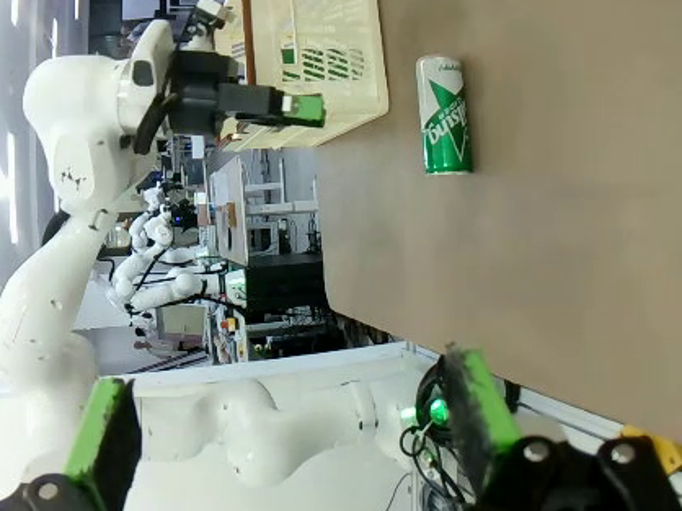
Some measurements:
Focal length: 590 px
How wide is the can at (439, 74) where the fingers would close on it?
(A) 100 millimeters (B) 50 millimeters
(B) 50 millimeters
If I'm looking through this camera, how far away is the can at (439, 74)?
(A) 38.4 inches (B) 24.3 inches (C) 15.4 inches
(B) 24.3 inches
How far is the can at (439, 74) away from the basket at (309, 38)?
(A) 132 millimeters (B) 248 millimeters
(B) 248 millimeters
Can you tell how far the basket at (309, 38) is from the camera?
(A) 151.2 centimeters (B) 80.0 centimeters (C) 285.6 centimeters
(B) 80.0 centimeters
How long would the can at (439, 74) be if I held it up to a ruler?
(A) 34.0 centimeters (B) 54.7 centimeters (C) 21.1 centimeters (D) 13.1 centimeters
(D) 13.1 centimeters
